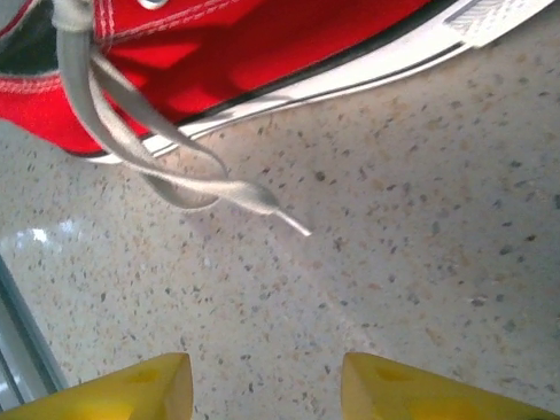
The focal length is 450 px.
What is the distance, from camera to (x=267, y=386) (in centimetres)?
17.1

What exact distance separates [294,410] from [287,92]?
0.371ft

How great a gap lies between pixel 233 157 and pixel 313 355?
0.263 ft

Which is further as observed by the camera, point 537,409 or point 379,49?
point 379,49

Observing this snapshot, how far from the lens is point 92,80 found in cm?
12.3

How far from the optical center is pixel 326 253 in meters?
0.16

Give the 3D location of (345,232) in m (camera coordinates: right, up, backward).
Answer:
(0.022, -0.008, -0.152)

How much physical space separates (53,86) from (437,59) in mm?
118

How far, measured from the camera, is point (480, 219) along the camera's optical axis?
0.425 feet

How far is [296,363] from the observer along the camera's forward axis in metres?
0.16

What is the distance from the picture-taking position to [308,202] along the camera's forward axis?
0.16 m

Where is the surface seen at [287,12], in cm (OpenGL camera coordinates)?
(0.2, 4.9, -11.0)

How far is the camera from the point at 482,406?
0.07 m

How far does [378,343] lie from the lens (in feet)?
0.48

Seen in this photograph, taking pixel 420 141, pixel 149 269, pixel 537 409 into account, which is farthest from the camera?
pixel 149 269

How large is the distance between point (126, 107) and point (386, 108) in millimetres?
80

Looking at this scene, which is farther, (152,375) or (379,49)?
(379,49)
